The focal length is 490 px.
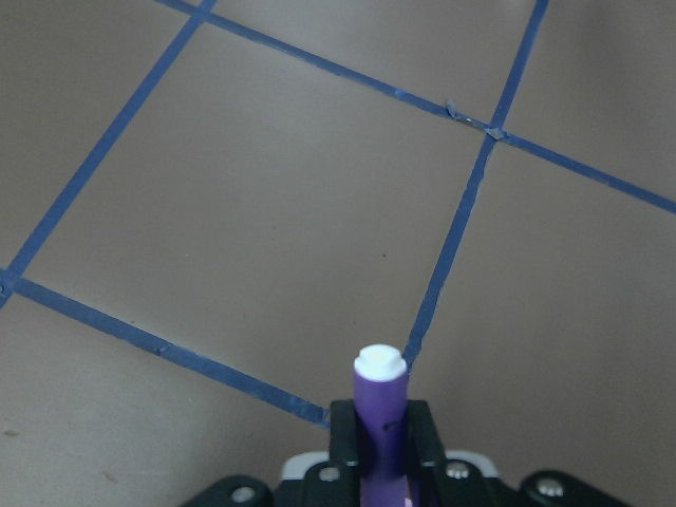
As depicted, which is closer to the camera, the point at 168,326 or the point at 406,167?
the point at 168,326

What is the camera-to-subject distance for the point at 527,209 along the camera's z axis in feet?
1.158

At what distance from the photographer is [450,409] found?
0.299 metres

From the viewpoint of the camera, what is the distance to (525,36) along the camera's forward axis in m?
0.411

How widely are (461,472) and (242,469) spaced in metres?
0.197

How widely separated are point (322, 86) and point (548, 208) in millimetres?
190

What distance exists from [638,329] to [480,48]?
247 millimetres

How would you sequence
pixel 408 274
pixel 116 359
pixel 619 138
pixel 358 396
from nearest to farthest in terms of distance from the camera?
pixel 358 396 < pixel 116 359 < pixel 408 274 < pixel 619 138

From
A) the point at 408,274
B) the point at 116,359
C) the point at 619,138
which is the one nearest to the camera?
the point at 116,359

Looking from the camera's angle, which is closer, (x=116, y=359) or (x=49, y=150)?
(x=116, y=359)

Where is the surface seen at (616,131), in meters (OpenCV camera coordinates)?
(0.217, -0.098, 0.385)

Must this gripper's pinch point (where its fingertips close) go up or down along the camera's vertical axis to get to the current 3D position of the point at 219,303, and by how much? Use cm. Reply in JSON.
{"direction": "up", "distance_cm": 2.7}

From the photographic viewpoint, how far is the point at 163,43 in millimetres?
371

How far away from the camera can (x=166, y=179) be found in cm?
33.2

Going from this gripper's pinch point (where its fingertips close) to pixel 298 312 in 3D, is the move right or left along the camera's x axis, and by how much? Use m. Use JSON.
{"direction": "left", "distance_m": 0.039}

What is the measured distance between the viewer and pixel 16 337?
28.8 cm

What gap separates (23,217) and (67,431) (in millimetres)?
139

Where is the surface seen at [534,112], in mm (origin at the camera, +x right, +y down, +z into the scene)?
(152, -112, 384)

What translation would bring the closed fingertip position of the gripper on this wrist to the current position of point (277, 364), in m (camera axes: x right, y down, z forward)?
(-0.051, 0.009, 0.137)

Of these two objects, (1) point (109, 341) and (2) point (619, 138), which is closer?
(1) point (109, 341)

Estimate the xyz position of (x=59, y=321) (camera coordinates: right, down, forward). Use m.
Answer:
(-0.169, 0.040, 0.293)

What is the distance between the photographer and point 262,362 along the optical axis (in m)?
0.297

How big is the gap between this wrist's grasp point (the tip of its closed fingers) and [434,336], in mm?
161

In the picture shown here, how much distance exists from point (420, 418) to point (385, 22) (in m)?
0.355

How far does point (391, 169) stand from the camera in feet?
1.158

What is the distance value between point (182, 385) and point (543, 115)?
327mm

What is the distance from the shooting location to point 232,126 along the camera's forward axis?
352 mm
